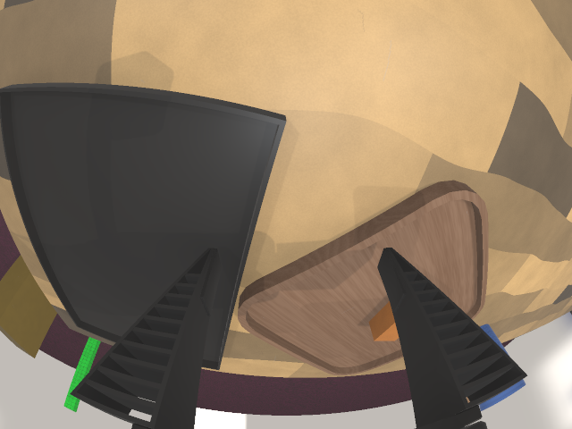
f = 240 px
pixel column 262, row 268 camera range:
14.5cm.
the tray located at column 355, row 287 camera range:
15.5cm.
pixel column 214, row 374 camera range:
191.7cm.
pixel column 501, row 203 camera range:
12.5cm.
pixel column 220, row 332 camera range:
18.4cm.
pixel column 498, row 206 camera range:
12.6cm.
